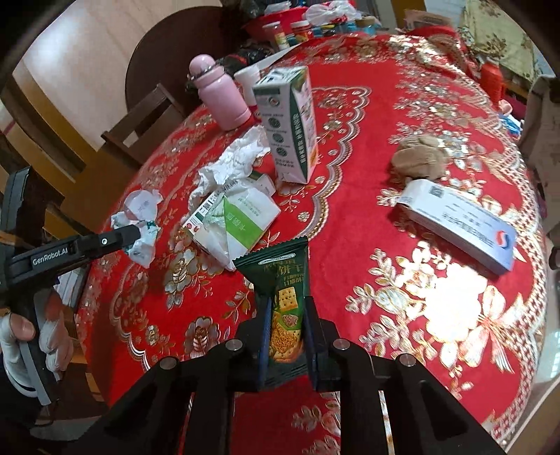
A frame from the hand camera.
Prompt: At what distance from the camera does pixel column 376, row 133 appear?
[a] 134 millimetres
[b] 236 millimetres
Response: b

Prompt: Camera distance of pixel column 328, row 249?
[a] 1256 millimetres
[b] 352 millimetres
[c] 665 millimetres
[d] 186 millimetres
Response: d

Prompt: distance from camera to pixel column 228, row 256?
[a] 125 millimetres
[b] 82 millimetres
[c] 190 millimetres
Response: c

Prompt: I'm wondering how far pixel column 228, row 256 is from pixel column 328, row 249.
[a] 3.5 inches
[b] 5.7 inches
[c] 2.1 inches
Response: a

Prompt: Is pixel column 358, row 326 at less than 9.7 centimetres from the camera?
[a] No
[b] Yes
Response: a

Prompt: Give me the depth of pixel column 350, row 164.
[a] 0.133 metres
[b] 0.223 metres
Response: b

